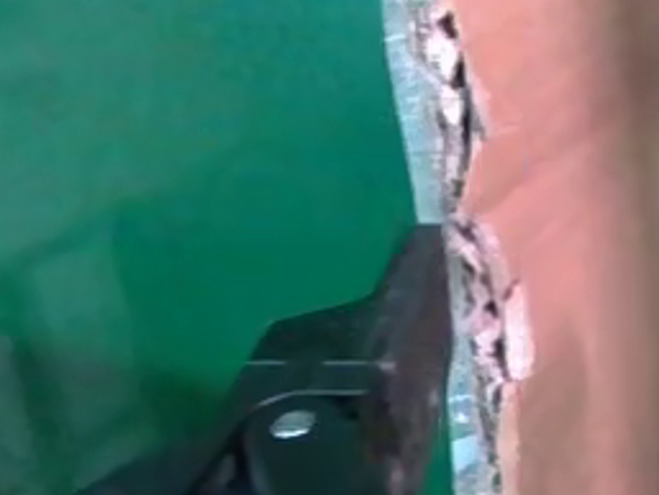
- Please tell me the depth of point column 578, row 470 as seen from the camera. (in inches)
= 8.2
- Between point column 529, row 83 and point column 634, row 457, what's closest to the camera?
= point column 529, row 83
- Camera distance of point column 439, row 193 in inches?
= 6.5
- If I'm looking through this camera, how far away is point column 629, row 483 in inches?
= 9.1
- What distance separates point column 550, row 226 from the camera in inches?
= 7.5
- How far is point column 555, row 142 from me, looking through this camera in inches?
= 7.4
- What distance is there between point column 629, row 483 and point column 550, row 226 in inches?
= 2.8
